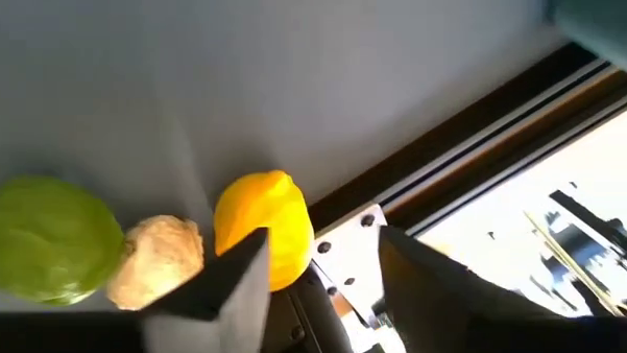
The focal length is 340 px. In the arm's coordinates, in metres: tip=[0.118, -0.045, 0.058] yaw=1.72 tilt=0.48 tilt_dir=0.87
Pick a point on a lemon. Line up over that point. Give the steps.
Lemon: at (262, 201)
Going straight down, the gripper lands at: (265, 131)
Offset right in the picture ≈ -0.010 m
Offset up in the picture ≈ -0.015 m
Picture right, in the arm's axes = (cos(yaw), sin(yaw)) = (cos(1.72), sin(1.72)) = (-0.149, 0.989)
Picture up, in the arm's axes = (-sin(yaw), cos(yaw)) = (-0.989, -0.149)
Move = offset right × picture right + offset up × picture up = -0.010 × (-0.149, 0.989) + (-0.015) × (-0.989, -0.149) = (0.016, -0.008) m
New position = tip + move = (0.118, -0.045) + (0.016, -0.008) = (0.134, -0.053) m
Length of the move = √(0.016² + (-0.008)²) = 0.018 m
Lined up to begin with (within 0.02 m)? 0.018 < 0.02, so yes
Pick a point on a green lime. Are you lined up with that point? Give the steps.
Green lime: at (41, 237)
Going straight down, the gripper lands at: (265, 131)
Offset right in the picture ≈ -0.091 m
Offset up in the picture ≈ -0.005 m
Picture right, in the arm's axes = (cos(yaw), sin(yaw)) = (cos(1.72), sin(1.72)) = (-0.149, 0.989)
Picture up, in the arm's axes = (-sin(yaw), cos(yaw)) = (-0.989, -0.149)
Move = offset right × picture right + offset up × picture up = -0.091 × (-0.149, 0.989) + (-0.005) × (-0.989, -0.149) = (0.019, -0.089) m
New position = tip + move = (0.118, -0.045) + (0.019, -0.089) = (0.137, -0.134) m
Length of the move = √(0.019² + (-0.089)²) = 0.091 m
Lined up (within 0.02 m)? 0.091 ≥ 0.02, so no
